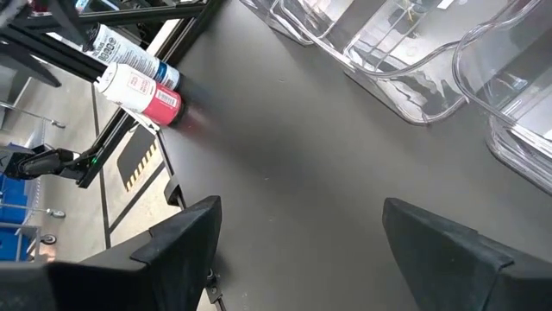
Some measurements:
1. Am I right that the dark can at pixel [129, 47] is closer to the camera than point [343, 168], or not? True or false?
false
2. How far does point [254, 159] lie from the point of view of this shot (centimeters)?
36.2
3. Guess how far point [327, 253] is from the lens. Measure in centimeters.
26.6
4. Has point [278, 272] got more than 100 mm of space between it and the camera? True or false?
true
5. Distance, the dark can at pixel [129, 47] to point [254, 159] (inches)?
11.9
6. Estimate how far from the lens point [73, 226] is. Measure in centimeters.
260.0
